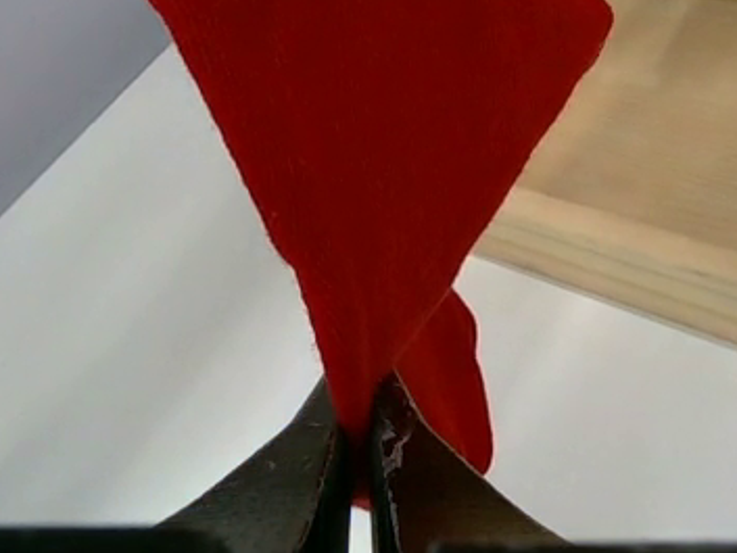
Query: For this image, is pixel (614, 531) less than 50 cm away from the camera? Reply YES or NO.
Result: YES
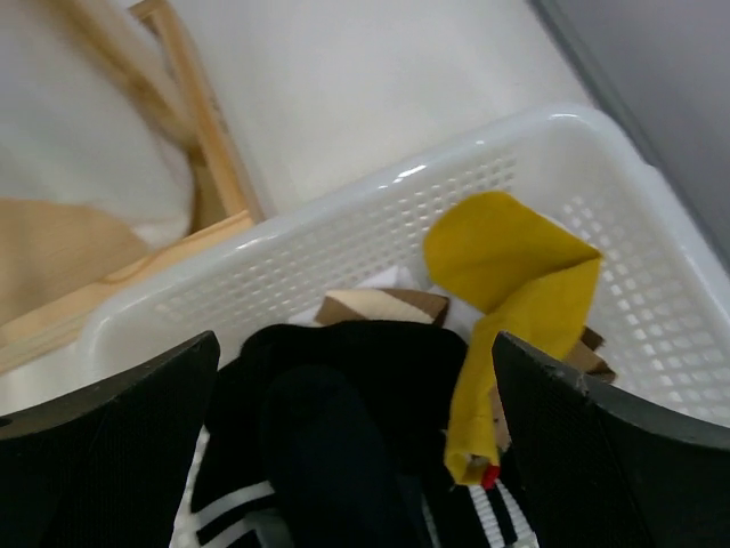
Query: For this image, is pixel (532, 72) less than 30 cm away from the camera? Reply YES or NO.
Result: NO
